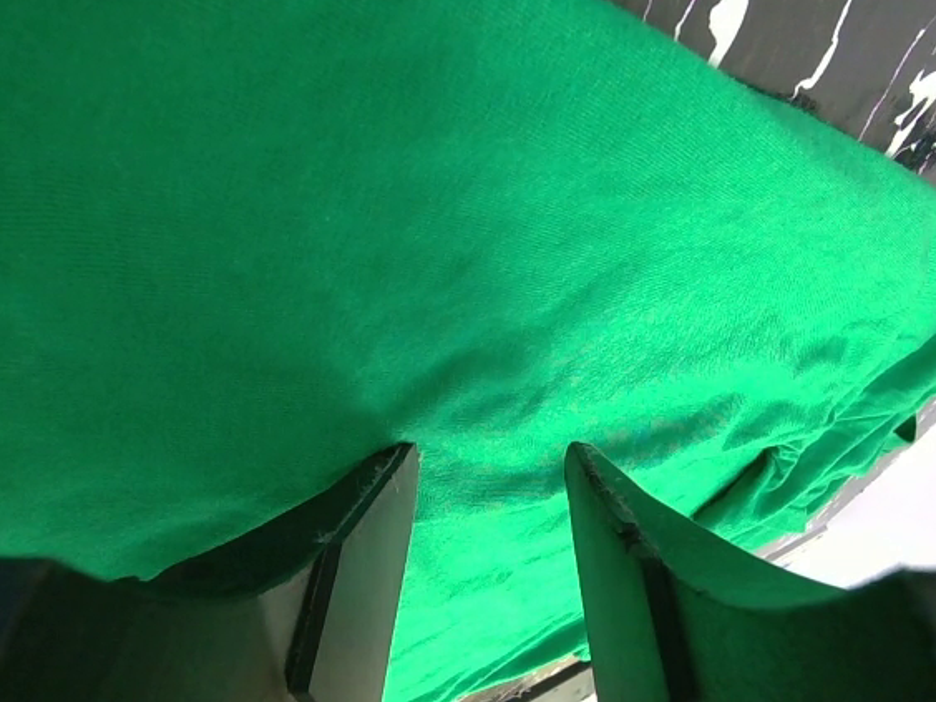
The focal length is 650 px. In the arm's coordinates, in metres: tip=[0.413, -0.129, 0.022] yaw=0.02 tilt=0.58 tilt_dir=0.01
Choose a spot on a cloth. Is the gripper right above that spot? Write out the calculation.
Cloth: at (301, 218)
Where the gripper would land: (471, 431)
Gap right in the picture ~ -0.025 m
Gap up in the picture ~ 0.068 m
Picture right, in the arm's axes = (cos(yaw), sin(yaw)) = (cos(0.02), sin(0.02)) = (1.000, 0.020)
Picture up, in the arm's axes = (-sin(yaw), cos(yaw)) = (-0.020, 1.000)
Move = gap right * picture right + gap up * picture up = -0.025 * (1.000, 0.020) + 0.068 * (-0.020, 1.000) = (-0.026, 0.068) m
New position = tip + move = (0.413, -0.129) + (-0.026, 0.068) = (0.387, -0.061) m
Length of the move = sqrt((-0.026)**2 + 0.068**2) = 0.073 m
Lined up (within 0.02 m)? 0.073 >= 0.02, so no
